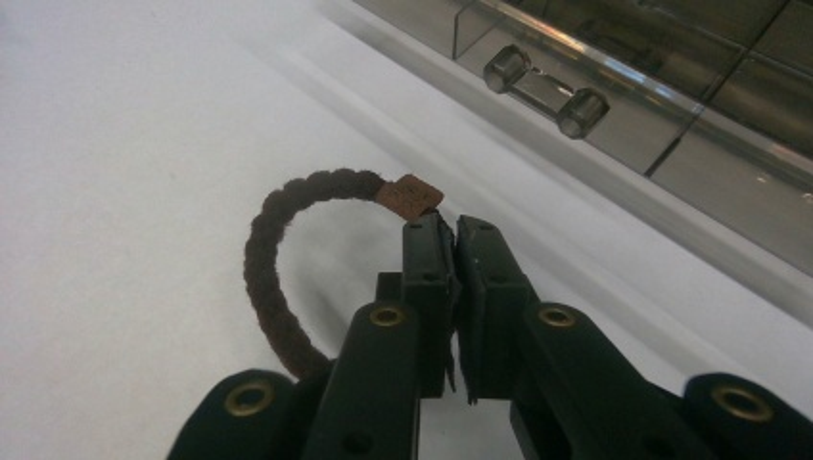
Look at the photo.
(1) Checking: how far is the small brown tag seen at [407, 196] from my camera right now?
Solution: 10.2 centimeters
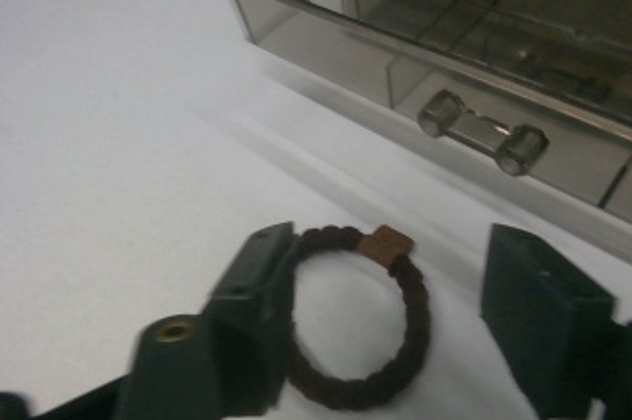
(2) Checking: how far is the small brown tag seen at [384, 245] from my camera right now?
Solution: 15.1 centimeters
